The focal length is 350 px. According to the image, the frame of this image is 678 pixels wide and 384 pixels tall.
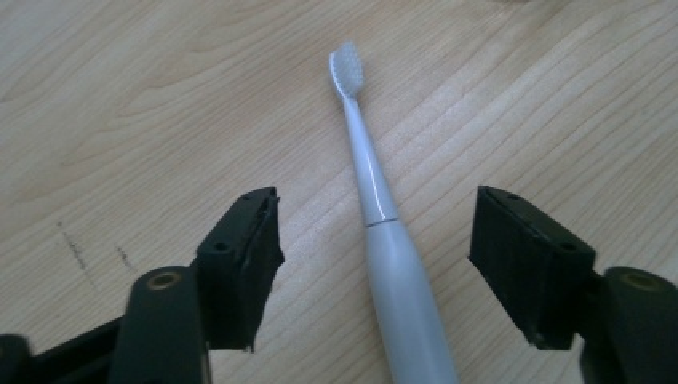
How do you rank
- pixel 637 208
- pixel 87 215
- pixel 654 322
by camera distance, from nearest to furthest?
1. pixel 654 322
2. pixel 637 208
3. pixel 87 215

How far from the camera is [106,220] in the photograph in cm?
17.8

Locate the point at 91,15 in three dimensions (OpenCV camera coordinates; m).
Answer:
(-0.140, -0.100, 0.195)

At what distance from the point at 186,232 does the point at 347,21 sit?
0.13 m

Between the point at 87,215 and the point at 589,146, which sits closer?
the point at 589,146

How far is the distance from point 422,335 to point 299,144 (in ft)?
0.33

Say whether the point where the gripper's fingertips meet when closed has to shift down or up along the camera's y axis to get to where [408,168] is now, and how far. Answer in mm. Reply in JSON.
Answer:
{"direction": "up", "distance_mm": 18}

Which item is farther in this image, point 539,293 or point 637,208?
point 637,208

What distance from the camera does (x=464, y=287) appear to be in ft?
0.50

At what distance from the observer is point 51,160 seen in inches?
7.33

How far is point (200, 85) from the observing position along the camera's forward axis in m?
0.18

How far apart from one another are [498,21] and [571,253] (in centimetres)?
14.0

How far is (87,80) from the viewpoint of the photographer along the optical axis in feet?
0.62

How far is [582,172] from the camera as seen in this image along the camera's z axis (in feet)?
0.50

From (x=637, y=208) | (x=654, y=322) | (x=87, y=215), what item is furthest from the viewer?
(x=87, y=215)

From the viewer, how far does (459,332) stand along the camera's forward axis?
15.1 cm

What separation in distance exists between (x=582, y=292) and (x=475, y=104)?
4.43 inches

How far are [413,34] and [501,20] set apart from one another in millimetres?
42

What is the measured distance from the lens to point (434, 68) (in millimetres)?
168

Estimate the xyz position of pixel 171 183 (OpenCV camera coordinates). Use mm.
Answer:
(-86, -5, 177)

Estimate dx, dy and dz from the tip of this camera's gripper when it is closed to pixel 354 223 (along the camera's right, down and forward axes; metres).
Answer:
(-0.003, 0.007, 0.050)

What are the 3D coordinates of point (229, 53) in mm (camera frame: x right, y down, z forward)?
(-58, -73, 182)

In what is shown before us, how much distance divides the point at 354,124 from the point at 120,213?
0.13m

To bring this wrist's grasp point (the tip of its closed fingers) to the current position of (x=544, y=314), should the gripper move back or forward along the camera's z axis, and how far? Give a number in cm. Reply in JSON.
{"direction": "back", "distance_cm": 4.1}

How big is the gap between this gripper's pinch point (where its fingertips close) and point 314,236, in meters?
0.06

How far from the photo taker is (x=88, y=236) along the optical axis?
17.8 centimetres

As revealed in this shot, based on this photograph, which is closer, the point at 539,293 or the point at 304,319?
the point at 539,293
